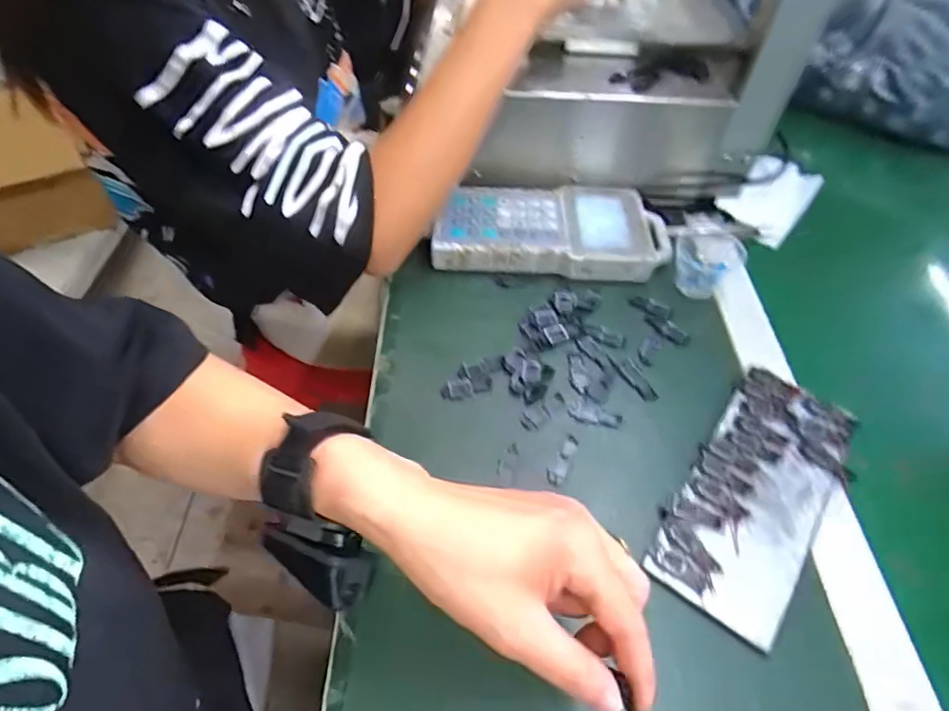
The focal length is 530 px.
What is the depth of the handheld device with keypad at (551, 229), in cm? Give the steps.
Opposite edges: (432, 229), (669, 237)
Actual size ≈ 23.1 cm
Apparent size = √((669 − 432)² + (237 − 229)²) = 237 px
Distance from the camera = focal length × actual size ÷ apparent size = 530 × 23.1 ÷ 237 = 51.7 cm
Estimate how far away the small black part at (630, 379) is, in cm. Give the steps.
Opposite edges: (609, 355), (655, 400)
Actual size ≈ 5.2 cm
Apparent size = √((655 − 609)² + (400 − 355)²) = 64 px
Distance from the camera = focal length × actual size ÷ apparent size = 530 × 5.2 ÷ 64 = 43.1 cm
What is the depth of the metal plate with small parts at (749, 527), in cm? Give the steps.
Opposite edges: (800, 387), (702, 611)
Actual size ≈ 16.9 cm
Apparent size = √((800 − 702)² + (611 − 387)²) = 244 px
Distance from the camera = focal length × actual size ÷ apparent size = 530 × 16.9 ÷ 244 = 36.7 cm
